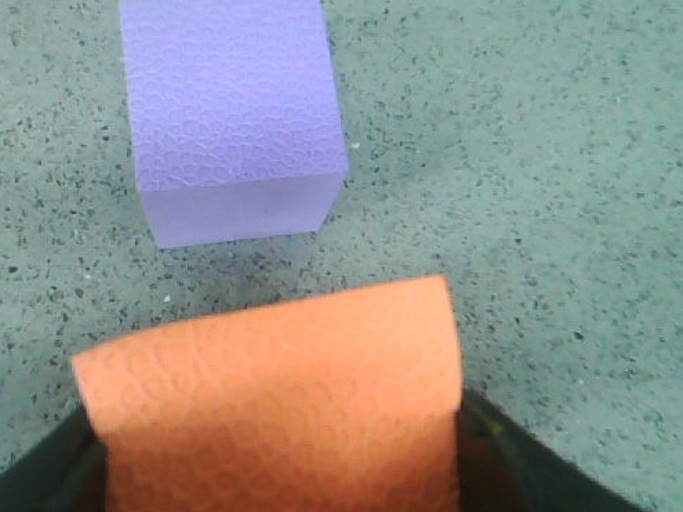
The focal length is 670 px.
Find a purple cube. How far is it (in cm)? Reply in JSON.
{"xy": [233, 111], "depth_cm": 19.4}
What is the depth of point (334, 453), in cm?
10.2
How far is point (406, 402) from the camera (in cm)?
10.4
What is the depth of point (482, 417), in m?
0.100
